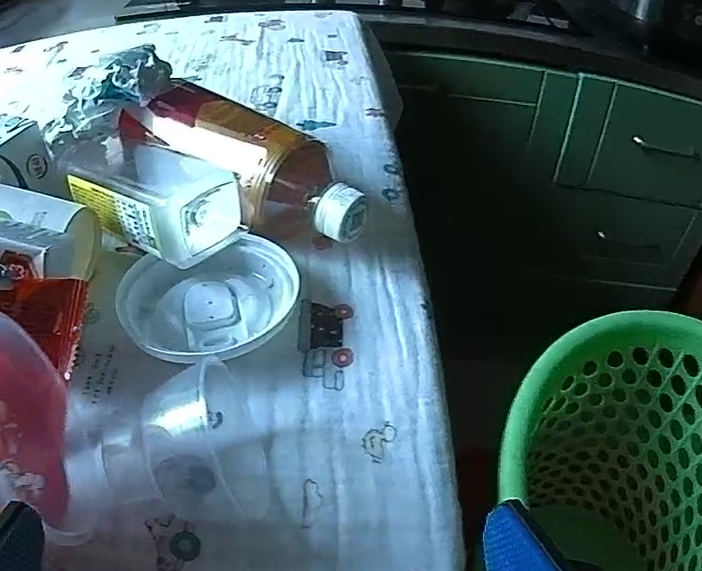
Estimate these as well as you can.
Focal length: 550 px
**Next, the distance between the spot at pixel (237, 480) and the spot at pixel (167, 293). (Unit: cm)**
11.9 centimeters.

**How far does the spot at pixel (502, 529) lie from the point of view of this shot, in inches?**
4.1 inches.

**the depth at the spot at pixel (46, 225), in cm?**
25.7 centimeters.

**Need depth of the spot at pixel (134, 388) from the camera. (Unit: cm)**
25.2 centimeters.

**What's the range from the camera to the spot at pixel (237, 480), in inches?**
8.7 inches.

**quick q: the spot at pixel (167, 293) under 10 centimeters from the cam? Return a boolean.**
False

